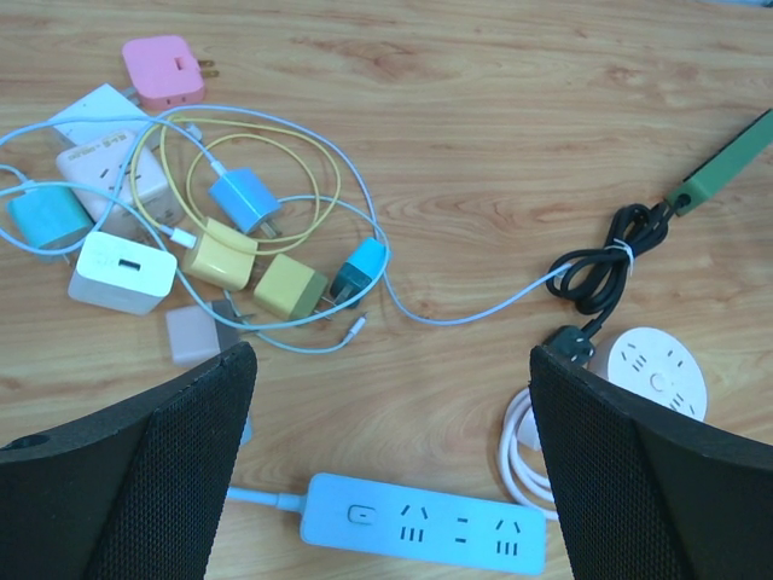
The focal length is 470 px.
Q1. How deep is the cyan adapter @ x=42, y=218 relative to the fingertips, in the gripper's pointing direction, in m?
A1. Roughly 0.168 m.

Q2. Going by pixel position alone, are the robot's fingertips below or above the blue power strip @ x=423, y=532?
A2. Above.

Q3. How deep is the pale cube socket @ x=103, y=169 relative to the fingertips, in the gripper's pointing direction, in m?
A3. Roughly 0.187 m.

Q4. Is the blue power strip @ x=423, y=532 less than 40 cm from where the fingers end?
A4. Yes.

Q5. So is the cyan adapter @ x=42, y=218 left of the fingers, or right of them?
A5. Left.

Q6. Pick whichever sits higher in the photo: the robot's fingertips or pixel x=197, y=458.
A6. The robot's fingertips.

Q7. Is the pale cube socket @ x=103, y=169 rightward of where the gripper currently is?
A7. No.

